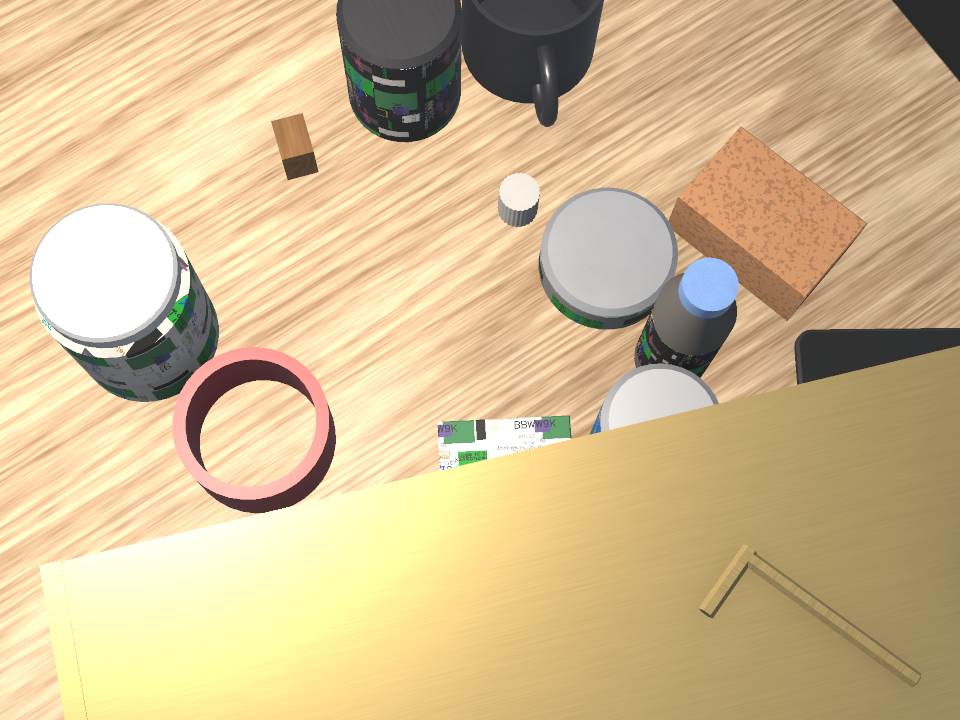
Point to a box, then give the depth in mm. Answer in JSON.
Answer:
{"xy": [765, 222], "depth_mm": 854}

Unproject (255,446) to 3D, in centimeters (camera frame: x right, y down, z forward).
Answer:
(-13.8, 5.3, 86.2)

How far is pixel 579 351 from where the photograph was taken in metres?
0.882

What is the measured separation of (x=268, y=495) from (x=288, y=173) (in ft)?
0.718

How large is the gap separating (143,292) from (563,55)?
0.992 ft

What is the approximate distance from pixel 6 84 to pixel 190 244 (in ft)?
0.554

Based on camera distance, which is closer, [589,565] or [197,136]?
[589,565]

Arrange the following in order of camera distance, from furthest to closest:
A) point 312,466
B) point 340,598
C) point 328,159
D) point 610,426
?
point 328,159 > point 312,466 > point 610,426 > point 340,598

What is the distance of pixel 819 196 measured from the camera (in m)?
0.859

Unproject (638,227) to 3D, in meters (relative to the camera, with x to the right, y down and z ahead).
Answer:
(0.098, -0.082, 0.867)

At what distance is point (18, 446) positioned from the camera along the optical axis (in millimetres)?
859

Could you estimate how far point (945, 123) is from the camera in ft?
3.047

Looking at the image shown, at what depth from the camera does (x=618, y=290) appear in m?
0.856

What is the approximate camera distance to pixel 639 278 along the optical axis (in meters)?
0.858

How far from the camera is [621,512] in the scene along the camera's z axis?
1.720 ft

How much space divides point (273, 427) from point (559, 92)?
0.288 metres

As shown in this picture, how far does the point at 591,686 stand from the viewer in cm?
50.7

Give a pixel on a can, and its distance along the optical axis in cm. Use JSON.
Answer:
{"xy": [402, 64], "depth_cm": 81.4}

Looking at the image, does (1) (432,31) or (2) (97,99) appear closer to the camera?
(1) (432,31)
